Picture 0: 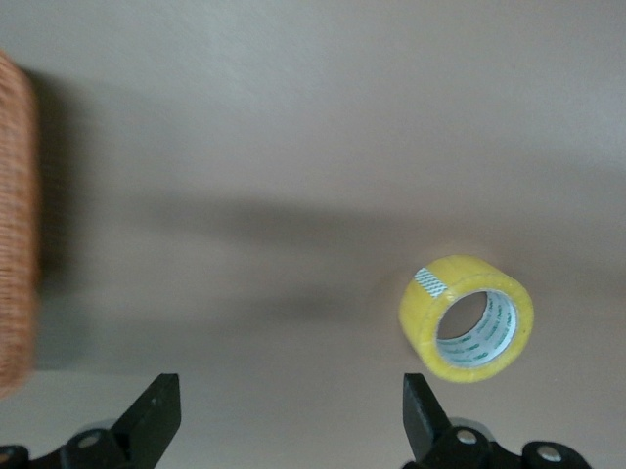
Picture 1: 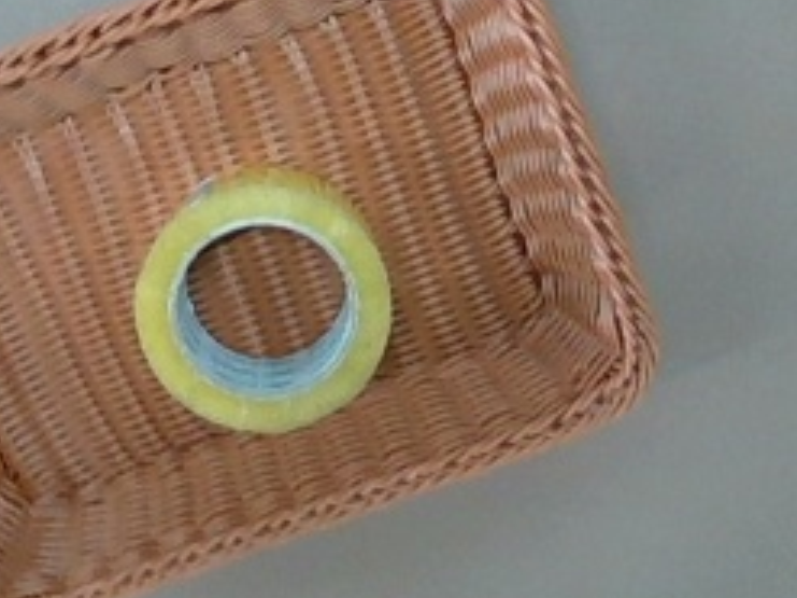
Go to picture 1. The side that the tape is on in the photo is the left.
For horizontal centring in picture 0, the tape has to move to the left.
